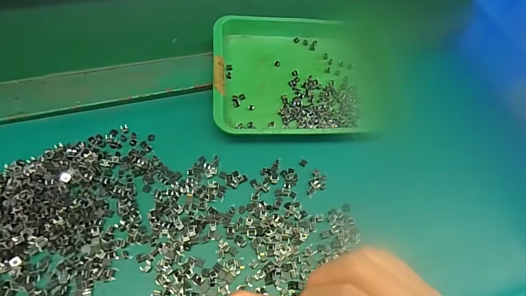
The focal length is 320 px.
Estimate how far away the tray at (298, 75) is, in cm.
37.9
